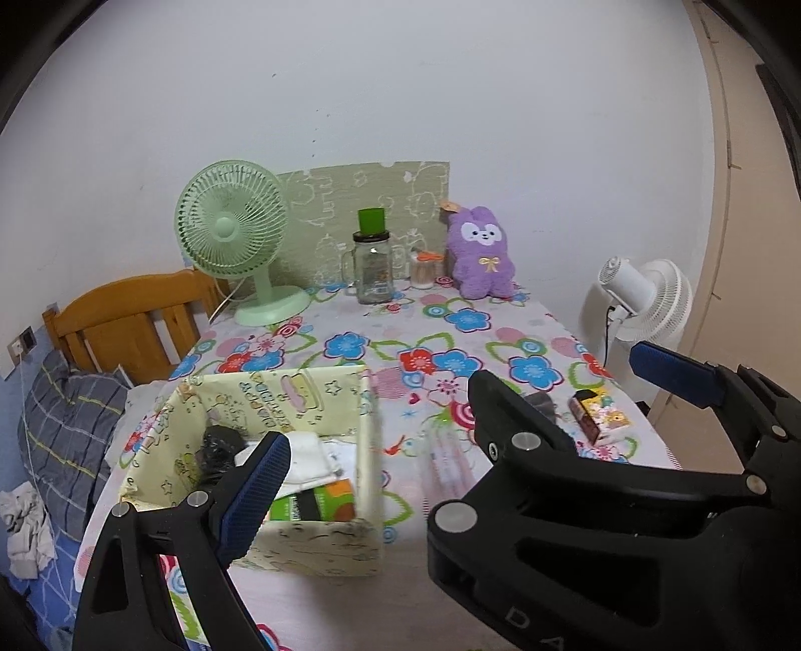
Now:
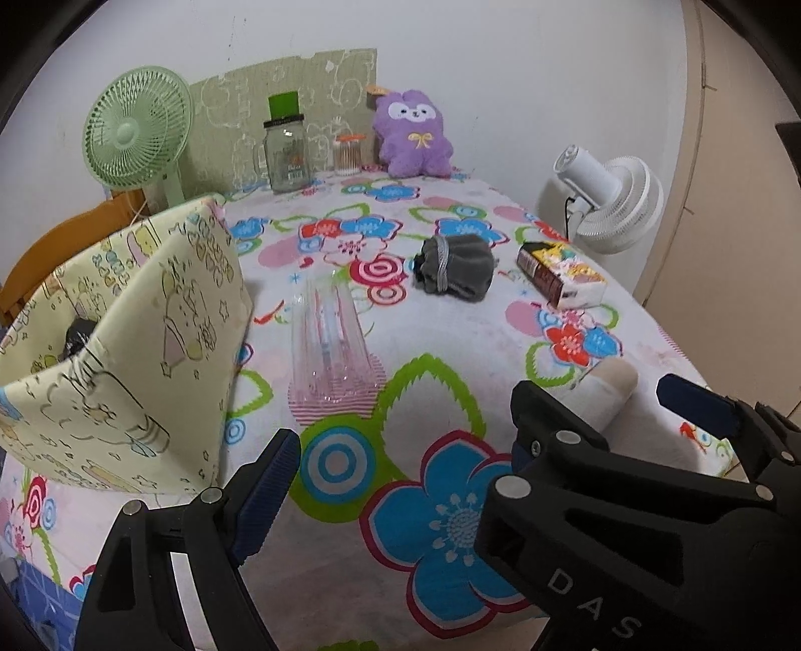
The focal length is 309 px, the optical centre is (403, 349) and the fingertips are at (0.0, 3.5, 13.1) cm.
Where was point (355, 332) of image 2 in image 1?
[465, 469]
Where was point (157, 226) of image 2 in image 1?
[315, 377]
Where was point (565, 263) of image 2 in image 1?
[603, 411]
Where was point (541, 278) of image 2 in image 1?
[586, 423]
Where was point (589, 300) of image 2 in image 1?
[617, 437]
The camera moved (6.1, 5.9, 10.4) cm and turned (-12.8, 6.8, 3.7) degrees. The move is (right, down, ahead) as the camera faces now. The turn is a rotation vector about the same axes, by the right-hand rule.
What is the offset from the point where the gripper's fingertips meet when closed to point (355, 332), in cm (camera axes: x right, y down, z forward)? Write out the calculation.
In image 1: (465, 469)
Lens distortion: too large to triangulate
Depth by eye ≈ 20.2 cm
Right of the camera = (x − centre x) × depth / focal length = (355 − 403) × 20.2 / 309 = -3.1 cm
Down from the camera = (y − centre y) × depth / focal length = (332 − 349) × 20.2 / 309 = -1.1 cm
Offset = (right, down, depth) − fingertips = (-3.1, -1.1, 20.2) − (0.0, 3.5, 13.1) = (-3.1, -4.6, 7.1) cm
Would closing now pinch that exact spot? no
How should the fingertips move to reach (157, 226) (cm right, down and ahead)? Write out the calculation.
In image 1: (315, 377)
Lens distortion: too large to triangulate
Depth by eye ≈ 14.9 cm
Right of the camera ≈ -16.9 cm
Down from the camera ≈ -8.5 cm
Offset = (right, down, depth) − fingertips = (-16.9, -8.5, 14.9) − (0.0, 3.5, 13.1) = (-16.9, -12.0, 1.8) cm
Would closing now pinch that exact spot? no
